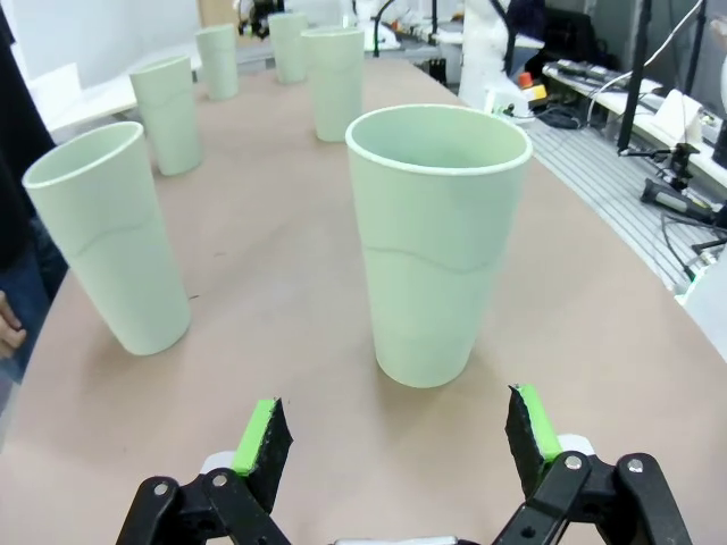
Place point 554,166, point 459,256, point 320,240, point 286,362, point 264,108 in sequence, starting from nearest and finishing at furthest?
1. point 459,256
2. point 286,362
3. point 320,240
4. point 264,108
5. point 554,166

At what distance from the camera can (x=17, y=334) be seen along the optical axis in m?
0.460

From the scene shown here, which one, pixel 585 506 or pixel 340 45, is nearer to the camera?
pixel 585 506

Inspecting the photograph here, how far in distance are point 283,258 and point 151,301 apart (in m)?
0.138

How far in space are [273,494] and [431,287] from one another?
121 mm

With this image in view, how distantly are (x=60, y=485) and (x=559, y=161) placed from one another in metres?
1.000

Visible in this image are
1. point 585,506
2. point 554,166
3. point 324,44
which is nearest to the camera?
point 585,506

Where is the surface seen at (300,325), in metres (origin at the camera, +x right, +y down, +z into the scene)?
(-0.051, 0.035, 0.313)

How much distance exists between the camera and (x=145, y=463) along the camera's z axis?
22.3 cm

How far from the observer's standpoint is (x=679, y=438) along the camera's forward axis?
0.702ft

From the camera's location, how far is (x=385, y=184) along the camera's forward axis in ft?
0.536

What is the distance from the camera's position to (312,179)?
48.9cm

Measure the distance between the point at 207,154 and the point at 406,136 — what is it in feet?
1.485

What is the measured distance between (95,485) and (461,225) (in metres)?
0.274

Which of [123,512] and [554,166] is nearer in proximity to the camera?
[123,512]

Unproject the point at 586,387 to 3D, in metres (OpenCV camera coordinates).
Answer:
(0.156, 0.076, 0.257)

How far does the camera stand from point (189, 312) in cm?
31.8

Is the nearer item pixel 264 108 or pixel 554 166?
pixel 264 108

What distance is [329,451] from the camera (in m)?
0.235

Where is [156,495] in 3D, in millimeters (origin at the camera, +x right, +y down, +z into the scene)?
(-51, 53, 82)

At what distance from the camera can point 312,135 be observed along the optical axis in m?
0.599

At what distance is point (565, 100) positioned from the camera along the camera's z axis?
42.95 inches

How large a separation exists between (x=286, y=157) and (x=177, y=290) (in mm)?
309
